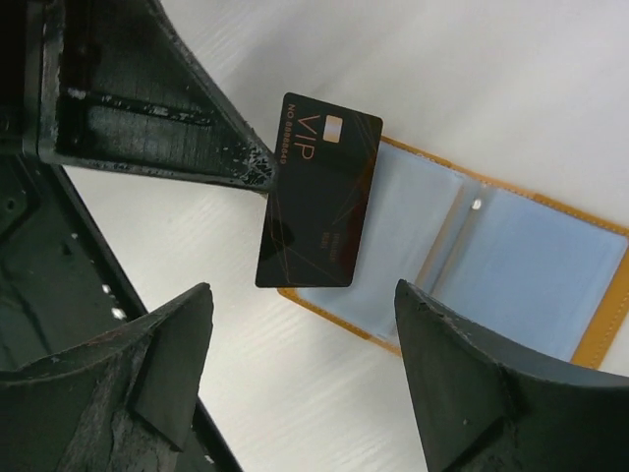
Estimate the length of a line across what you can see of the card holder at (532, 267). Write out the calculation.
Real size: about 12.6 cm
Opposite edges: (362, 234), (616, 329)
Size in pixels = sqrt((616 - 362)^2 + (329 - 234)^2) = 271 px
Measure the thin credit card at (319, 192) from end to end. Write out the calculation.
Real size: about 8.4 cm
Opposite edges: (305, 285), (334, 105)
Size in pixels = sqrt((334 - 305)^2 + (285 - 105)^2) = 182 px
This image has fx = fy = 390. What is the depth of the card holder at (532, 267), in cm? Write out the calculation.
Distance from the camera = focal length * real size / size in pixels = 390 * 12.6 / 271 = 18.1 cm
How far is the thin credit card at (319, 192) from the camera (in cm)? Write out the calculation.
Distance from the camera = focal length * real size / size in pixels = 390 * 8.4 / 182 = 18.0 cm
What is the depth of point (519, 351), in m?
0.085
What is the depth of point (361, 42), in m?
0.217
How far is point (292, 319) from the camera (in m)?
0.220
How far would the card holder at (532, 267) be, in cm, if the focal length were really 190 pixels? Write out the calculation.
Distance from the camera = focal length * real size / size in pixels = 190 * 12.6 / 271 = 8.8 cm
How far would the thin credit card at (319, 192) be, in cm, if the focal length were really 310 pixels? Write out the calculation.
Distance from the camera = focal length * real size / size in pixels = 310 * 8.4 / 182 = 14.3 cm
